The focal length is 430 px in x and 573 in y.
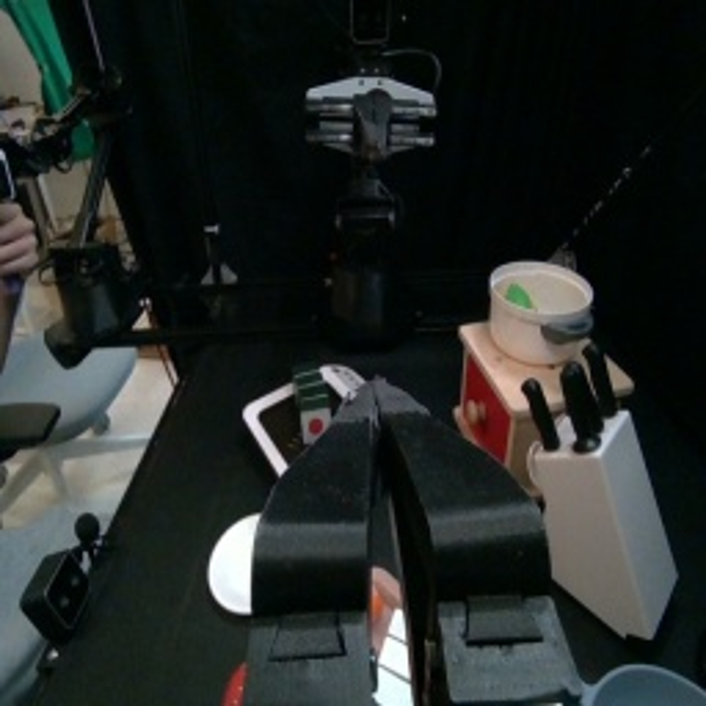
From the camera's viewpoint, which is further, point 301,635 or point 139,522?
point 139,522

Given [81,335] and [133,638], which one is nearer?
[133,638]

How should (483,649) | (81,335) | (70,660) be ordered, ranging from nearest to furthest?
(483,649), (70,660), (81,335)

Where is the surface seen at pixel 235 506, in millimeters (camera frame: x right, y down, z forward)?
(-141, 137, 509)

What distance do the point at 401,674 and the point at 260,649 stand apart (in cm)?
34.1

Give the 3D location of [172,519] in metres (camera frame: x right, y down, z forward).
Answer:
(-0.211, 0.146, 0.498)

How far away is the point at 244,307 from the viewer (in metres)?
0.826

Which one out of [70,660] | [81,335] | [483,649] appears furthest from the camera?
[81,335]

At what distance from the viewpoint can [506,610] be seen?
7.1 centimetres

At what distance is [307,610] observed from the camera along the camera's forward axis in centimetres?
7.1

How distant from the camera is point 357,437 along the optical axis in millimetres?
104

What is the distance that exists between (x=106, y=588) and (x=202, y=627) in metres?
0.114

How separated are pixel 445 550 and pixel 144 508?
20.63 inches

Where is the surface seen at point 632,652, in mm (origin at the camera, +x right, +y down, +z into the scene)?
(247, 201, 381)

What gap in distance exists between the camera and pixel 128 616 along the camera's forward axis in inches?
16.27

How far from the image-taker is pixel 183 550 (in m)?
0.468

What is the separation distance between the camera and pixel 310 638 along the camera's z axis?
0.229 ft

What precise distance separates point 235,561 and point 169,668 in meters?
0.096

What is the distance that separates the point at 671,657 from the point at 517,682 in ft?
1.426

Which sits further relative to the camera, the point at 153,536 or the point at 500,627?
the point at 153,536

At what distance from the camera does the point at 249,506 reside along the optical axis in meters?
0.508

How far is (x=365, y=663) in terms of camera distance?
67 millimetres

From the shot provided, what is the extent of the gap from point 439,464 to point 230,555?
0.422 metres
